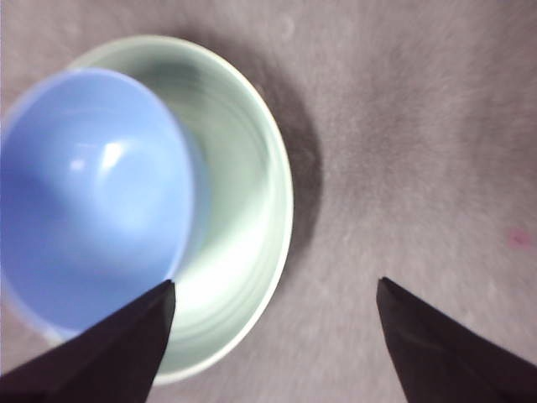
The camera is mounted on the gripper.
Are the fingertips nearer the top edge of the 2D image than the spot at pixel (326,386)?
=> Yes
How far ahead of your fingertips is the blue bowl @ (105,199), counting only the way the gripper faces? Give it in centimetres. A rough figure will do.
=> Approximately 14 centimetres
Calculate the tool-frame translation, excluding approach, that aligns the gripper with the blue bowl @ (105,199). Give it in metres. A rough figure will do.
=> 0.12 metres left, 0.02 metres down
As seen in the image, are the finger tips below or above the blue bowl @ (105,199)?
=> Below
